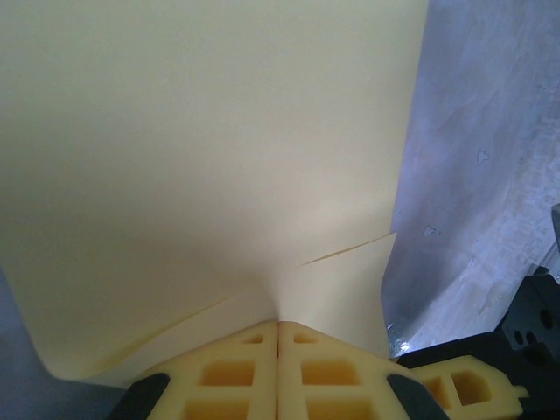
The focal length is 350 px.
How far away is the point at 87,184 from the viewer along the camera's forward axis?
0.171ft

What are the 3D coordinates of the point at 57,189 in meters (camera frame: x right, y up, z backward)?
(-0.031, 0.003, -0.049)

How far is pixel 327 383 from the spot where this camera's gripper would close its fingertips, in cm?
2.3

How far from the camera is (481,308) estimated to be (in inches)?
10.58

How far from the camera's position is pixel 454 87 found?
124mm

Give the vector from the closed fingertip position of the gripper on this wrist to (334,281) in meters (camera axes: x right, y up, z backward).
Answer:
(0.018, 0.013, -0.013)

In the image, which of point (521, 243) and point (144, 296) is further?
point (521, 243)

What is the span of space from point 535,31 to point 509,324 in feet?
0.46

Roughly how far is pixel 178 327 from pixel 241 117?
4.5cm

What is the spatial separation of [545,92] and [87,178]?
0.26 metres

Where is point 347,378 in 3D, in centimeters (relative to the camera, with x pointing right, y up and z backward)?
(1.5, -3.4, -7.1)

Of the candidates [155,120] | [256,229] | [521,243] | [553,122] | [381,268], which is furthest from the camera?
[521,243]

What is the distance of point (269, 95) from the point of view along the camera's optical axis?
7.0 centimetres

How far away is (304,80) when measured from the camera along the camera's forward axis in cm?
7.5

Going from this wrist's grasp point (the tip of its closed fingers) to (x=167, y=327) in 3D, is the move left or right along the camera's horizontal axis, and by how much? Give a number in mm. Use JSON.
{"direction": "left", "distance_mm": 23}

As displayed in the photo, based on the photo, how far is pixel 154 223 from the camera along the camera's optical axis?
6.1 cm

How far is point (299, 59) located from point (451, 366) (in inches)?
4.47

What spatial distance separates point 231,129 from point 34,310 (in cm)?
4.4

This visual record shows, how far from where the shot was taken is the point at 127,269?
0.06 m

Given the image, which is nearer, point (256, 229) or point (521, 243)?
point (256, 229)

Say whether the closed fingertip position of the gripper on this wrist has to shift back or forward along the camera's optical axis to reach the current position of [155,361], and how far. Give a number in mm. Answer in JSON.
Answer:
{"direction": "back", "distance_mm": 25}

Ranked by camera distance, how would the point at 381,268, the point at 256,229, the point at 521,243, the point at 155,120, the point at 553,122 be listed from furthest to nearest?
the point at 521,243 → the point at 553,122 → the point at 381,268 → the point at 256,229 → the point at 155,120

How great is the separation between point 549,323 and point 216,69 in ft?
0.45

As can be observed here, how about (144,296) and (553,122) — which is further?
(553,122)

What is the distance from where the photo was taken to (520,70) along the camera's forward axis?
0.17m

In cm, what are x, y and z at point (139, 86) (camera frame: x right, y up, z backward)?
(-2.1, 2.0, -5.3)

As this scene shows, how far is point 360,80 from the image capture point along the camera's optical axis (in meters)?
0.09
